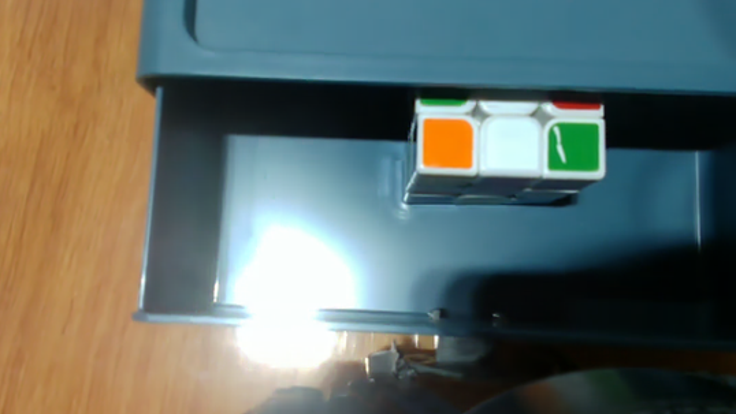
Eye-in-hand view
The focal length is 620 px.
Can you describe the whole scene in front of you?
A dark blue-grey drawer is pulled out from a unit of the same colour, on a wood-grain surface. Inside the drawer is a puzzle cube with orange, white and green squares facing the camera, partly hidden under the unit's top edge. A bright glare shines on the left side of the drawer, and dark, blurry shapes fill the bottom edge of the view.

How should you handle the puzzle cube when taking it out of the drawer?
Grip it firmly but gently on opposite sides and ease it forward clear of the overhanging edge before lifting, so that its layers don't twist.

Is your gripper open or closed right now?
I can't tell, because the dark shapes at the bottom edge are too blurry and cut off to show whether the gripper is open or closed.

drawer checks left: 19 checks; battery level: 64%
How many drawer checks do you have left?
I have 19 checks left.

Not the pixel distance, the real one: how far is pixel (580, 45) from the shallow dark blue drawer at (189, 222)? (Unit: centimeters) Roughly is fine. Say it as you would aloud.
fourteen centimetres

